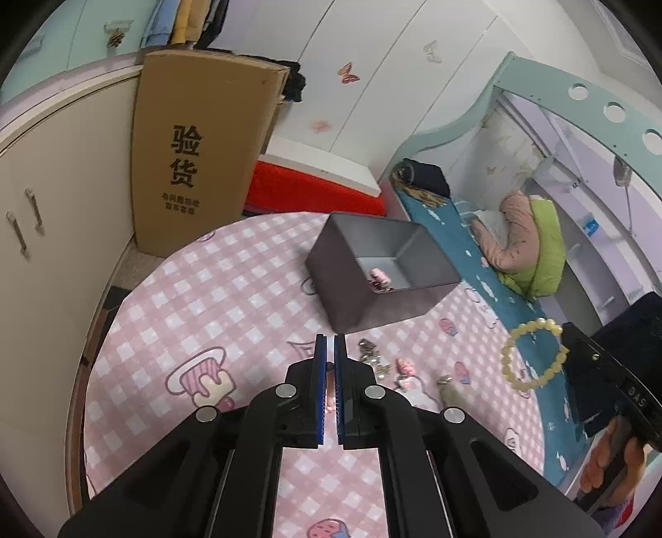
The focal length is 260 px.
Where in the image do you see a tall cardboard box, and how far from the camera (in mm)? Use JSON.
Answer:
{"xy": [195, 153], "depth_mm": 647}

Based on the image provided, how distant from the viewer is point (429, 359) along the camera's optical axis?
0.260 meters

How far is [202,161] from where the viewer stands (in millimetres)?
674

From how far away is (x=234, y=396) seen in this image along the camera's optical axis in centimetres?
15.8

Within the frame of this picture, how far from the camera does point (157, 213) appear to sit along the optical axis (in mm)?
783

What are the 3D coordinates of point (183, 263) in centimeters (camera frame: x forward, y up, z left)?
(20.6, 1.3, 13.6)

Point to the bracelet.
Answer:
(534,356)

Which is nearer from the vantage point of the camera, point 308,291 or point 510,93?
point 308,291

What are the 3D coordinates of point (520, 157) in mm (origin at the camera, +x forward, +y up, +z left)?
(1413, 921, -1446)

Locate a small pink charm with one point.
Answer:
(330,383)

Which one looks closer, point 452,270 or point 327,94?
point 452,270

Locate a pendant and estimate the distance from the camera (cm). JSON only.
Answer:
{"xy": [449, 387], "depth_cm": 24.4}

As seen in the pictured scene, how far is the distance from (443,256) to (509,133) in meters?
1.802

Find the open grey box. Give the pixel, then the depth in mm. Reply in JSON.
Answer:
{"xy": [385, 265], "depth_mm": 332}

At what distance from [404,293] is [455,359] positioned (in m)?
0.143

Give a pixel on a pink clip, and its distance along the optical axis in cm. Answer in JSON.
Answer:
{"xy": [406, 366], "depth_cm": 23.1}

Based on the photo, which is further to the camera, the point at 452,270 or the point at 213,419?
the point at 452,270

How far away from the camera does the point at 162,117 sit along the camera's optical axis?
1.726 ft

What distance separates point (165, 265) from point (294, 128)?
4.488 feet

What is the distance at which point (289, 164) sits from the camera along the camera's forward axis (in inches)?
44.86

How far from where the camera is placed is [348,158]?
1463 millimetres

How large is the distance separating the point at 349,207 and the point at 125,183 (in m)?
1.071

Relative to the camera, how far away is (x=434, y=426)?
0.066 metres
